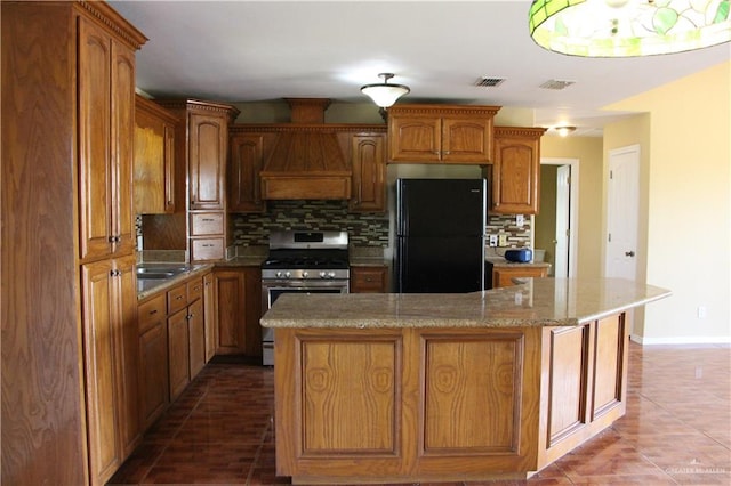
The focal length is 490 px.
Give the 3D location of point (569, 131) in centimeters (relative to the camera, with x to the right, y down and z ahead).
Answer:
(239, -131, 580)

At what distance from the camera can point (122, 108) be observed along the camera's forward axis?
2.36 m

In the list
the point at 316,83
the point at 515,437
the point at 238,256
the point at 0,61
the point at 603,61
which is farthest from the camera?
the point at 238,256

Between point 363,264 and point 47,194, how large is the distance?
2707mm

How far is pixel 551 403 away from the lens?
2393mm

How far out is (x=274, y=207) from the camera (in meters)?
4.70

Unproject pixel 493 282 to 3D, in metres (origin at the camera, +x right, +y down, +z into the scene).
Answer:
(1.13, 0.35, 4.35)

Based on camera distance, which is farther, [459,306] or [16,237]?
[459,306]

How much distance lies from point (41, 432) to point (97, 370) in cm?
30

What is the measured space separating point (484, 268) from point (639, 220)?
1.79 m

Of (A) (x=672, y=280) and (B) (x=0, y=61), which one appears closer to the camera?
(B) (x=0, y=61)

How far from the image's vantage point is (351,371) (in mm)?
2215

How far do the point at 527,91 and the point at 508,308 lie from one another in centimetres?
246

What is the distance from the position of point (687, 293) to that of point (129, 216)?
16.4 ft

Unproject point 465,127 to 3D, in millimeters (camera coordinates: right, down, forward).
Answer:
(870, -1009, 4305)

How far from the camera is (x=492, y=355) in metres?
2.25

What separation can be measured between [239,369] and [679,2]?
3726 millimetres

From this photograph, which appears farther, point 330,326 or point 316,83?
point 316,83

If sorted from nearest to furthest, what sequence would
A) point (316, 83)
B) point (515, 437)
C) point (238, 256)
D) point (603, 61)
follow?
point (515, 437)
point (603, 61)
point (316, 83)
point (238, 256)

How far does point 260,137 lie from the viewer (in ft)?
14.4

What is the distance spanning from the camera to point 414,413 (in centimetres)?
225

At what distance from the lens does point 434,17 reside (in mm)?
2578

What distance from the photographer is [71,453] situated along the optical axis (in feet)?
6.66
